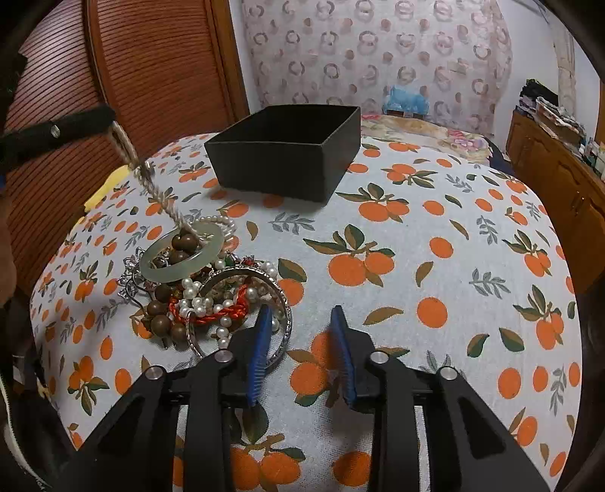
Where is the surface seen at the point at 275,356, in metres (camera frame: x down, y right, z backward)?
(0.054, -0.014, -0.116)

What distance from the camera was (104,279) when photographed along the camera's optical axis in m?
0.178

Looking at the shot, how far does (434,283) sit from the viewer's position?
0.453ft

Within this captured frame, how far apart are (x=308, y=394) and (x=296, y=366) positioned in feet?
0.057

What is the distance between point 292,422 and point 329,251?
0.379 ft

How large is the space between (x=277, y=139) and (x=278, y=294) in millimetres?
247

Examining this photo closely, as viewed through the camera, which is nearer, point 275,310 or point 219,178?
point 275,310

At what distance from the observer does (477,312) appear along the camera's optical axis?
0.118 metres

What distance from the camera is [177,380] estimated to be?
0.209ft

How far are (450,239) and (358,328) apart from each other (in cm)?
10.7

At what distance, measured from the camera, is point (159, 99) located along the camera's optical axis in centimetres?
71.6

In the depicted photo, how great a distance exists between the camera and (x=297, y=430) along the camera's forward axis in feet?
0.309

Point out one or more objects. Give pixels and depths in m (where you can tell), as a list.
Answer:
- jade bangle (182, 254)
- silver bangle (280, 322)
- twisted cord (149, 184)
- orange-print cloth (435, 265): 0.147 m
- black box (287, 151): 0.173 m

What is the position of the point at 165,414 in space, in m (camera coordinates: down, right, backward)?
(0.050, -0.043, -0.051)

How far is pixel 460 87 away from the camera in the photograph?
1.153 m

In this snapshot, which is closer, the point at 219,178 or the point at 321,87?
the point at 219,178

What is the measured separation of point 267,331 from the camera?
102mm

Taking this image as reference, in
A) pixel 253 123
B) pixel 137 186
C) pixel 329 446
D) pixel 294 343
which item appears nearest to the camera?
pixel 329 446
